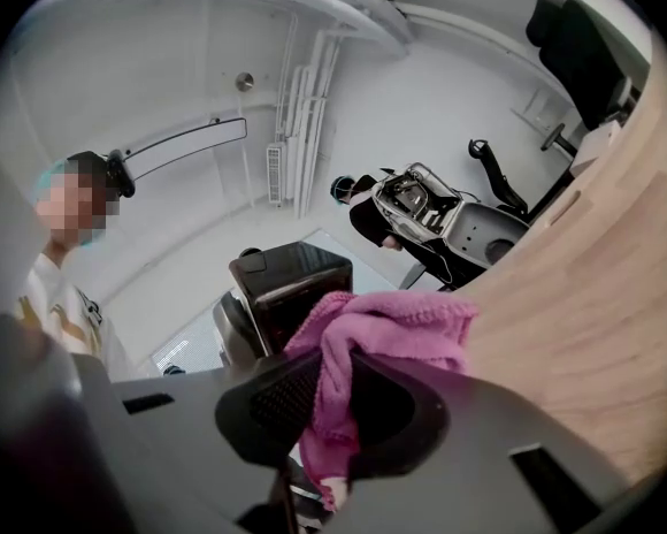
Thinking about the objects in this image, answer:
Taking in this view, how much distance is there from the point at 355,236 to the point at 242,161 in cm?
209.7

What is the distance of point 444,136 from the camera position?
1282 mm

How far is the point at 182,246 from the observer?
2211 mm

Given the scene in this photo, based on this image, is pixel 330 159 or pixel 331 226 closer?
pixel 330 159

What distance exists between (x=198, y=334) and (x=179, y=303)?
0.532 m

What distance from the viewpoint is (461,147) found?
124.0cm

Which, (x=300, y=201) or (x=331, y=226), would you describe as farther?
(x=331, y=226)

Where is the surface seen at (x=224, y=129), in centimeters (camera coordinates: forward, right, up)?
(117.0, -99.4, 124.3)

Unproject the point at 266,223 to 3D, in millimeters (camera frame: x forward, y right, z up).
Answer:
(2819, -1156, 737)

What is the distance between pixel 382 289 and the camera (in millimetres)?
2600

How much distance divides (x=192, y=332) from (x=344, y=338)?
2.592m

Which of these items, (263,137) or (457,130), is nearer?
(457,130)

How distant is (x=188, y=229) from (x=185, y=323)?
1.355 metres

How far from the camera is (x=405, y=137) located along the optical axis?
153.9cm

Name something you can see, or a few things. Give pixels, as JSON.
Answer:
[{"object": "pink cloth", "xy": [383, 342]}]

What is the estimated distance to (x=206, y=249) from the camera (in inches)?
92.68

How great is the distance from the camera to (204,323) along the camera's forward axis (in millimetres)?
1880

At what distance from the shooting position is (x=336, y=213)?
9.451 ft
